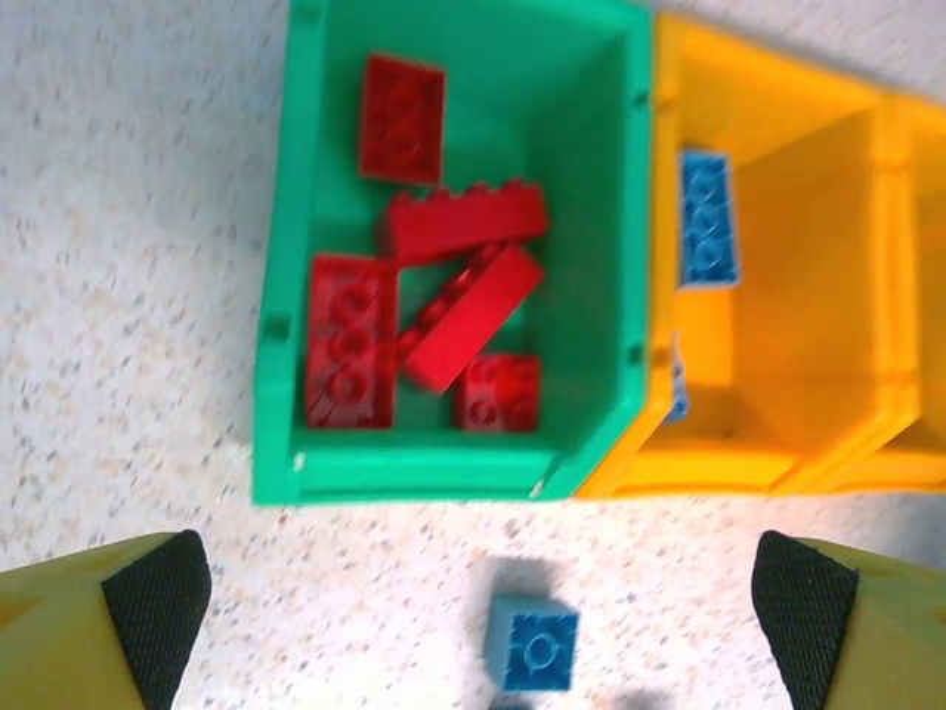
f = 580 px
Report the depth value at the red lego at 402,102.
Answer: about 224 mm
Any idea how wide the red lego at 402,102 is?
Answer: about 33 mm
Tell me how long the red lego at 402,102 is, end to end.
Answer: about 47 mm
